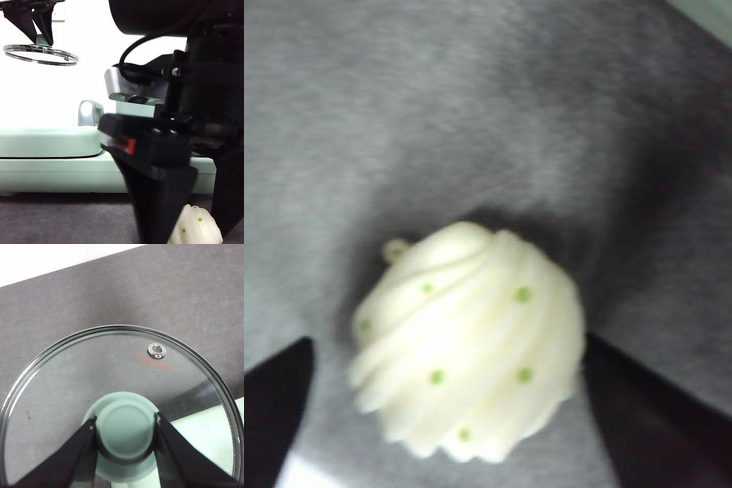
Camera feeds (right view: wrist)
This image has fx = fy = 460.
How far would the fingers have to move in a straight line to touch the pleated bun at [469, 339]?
0.027 meters

